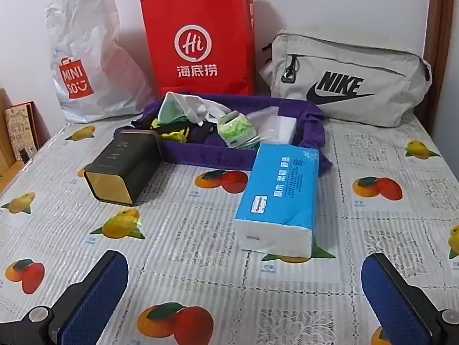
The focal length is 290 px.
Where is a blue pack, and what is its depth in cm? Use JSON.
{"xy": [280, 195], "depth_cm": 33.3}
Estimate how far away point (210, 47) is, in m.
0.574
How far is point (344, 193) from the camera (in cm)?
41.3
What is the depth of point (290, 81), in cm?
58.9
